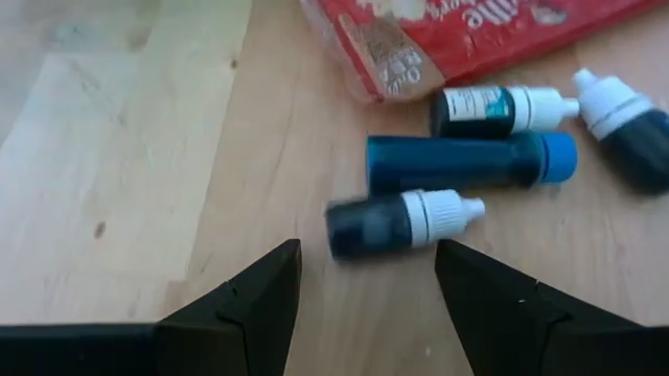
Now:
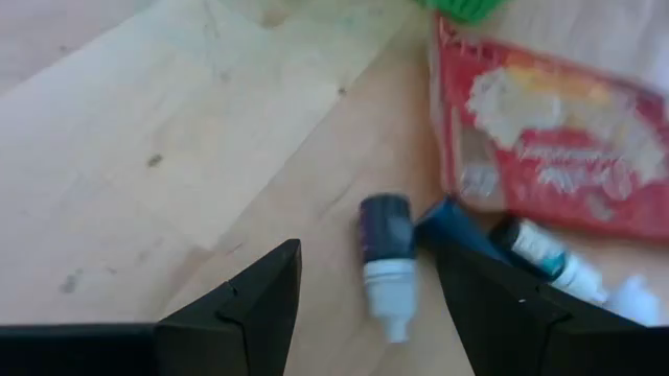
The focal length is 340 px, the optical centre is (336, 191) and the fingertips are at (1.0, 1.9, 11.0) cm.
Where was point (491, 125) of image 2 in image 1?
[392, 7]
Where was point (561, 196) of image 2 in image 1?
[502, 27]
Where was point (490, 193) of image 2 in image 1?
[420, 74]
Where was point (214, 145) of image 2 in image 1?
[144, 185]
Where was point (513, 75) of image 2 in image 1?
out of view
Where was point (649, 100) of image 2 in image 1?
out of view
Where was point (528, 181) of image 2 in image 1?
[459, 35]
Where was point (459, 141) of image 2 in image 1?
[362, 43]
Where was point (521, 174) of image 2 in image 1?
[448, 34]
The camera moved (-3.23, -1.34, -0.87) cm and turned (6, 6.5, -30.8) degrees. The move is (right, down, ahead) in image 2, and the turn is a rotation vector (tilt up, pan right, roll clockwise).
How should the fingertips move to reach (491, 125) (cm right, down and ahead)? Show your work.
Match in image 1: (392, 7)
Lens distortion: small
Without the rotation = (392, 7) rotated by (-6, -6.5, 30.8) degrees = (424, 93)
Parallax in x = 424 - 491 = -67 px
Pixels from centre = 424 - 336 = 88 px
Depth = (focal length × move right - pixels from centre × move ahead) / parallax = (340 × (-3.23) - 88 × (-0.87)) / (-67) = (-1098.2 - (-76.56)) / (-67) = -1021.64 / (-67) = 15.2 cm
Right of the camera = (x - centre x) × depth / focal length = (491 - 336) × 15.2 / 340 = 6.9 cm
Down from the camera = (y - centre y) × depth / focal length = (125 - 191) × 15.2 / 340 = -3.0 cm
From the fingertips = (right, down, depth) - fingertips = (6.9, -3.0, 15.2) - (1.0, 1.9, 11.0) = (5.9, -4.9, 4.2) cm
Between the fingers? no
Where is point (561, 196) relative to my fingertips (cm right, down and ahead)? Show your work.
Match in image 1: (502, 27)
Lens distortion: small
Without the rotation = (502, 27) rotated by (-6, -6.5, 30.8) degrees = (500, 163)
Parallax in x = 500 - 561 = -61 px
Pixels from centre = 500 - 336 = 164 px
Depth = (focal length × move right - pixels from centre × move ahead) / parallax = (340 × (-3.23) - 164 × (-0.87)) / (-61) = (-1098.2 - (-142.68)) / (-61) = -955.52 / (-61) = 15.7 cm
Right of the camera = (x - centre x) × depth / focal length = (561 - 336) × 15.7 / 340 = 10.4 cm
Down from the camera = (y - centre y) × depth / focal length = (196 - 191) × 15.7 / 340 = 0.2 cm
From the fingertips = (right, down, depth) - fingertips = (10.4, 0.2, 15.7) - (1.0, 1.9, 11.0) = (9.4, -1.7, 4.7) cm
Between the fingers? no
